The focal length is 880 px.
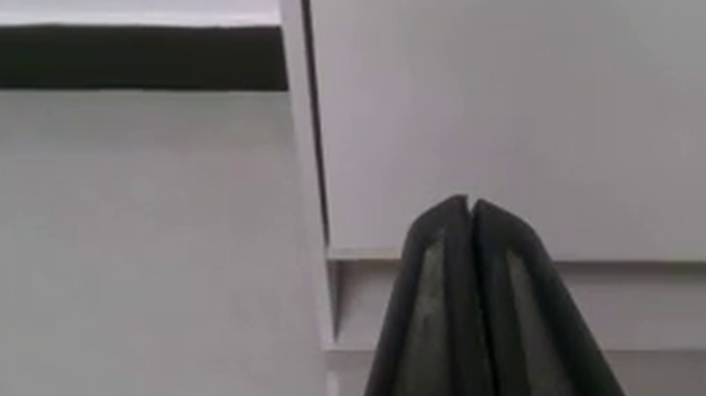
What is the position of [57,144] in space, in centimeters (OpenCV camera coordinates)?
(-26.2, -4.6, 80.4)

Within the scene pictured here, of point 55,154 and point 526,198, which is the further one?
point 55,154

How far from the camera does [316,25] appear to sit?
0.416 metres

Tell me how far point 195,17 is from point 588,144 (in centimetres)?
42.2

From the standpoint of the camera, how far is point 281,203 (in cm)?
76.8

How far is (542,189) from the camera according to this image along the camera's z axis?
1.680 feet

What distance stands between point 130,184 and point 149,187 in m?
0.017

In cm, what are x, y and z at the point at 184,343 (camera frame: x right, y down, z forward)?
(-13.2, 11.5, 69.1)

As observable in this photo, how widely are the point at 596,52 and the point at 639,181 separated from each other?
110mm

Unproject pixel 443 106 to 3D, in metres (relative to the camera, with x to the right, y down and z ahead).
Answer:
(0.047, -0.047, 0.458)

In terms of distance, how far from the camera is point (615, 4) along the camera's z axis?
407 mm

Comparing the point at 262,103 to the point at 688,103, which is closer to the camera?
the point at 688,103

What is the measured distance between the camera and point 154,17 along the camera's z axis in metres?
0.784

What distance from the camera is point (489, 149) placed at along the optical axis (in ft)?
1.591

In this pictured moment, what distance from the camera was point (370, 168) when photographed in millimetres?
497

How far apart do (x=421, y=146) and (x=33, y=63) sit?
47.5 cm

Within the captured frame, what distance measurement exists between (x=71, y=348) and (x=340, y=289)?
21.4cm

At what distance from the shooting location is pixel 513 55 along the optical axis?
0.430 m

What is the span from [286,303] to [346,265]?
0.190 ft

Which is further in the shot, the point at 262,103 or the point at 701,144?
the point at 262,103

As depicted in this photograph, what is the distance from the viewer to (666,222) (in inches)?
21.16
